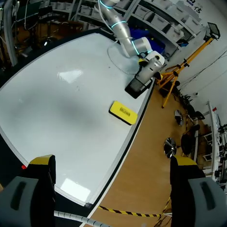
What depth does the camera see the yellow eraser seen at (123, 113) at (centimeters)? Around 38.4 cm.
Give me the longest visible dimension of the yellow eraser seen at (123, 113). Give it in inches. I make the yellow eraser seen at (123, 113) about 4.5 in.
